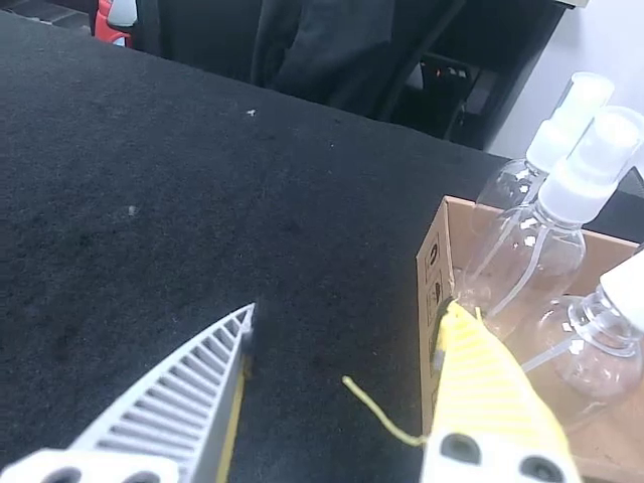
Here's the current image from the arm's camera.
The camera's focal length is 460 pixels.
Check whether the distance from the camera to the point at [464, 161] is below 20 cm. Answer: no
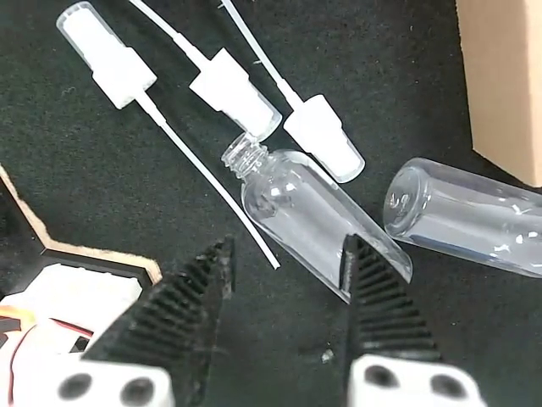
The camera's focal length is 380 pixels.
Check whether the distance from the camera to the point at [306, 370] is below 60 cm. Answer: yes
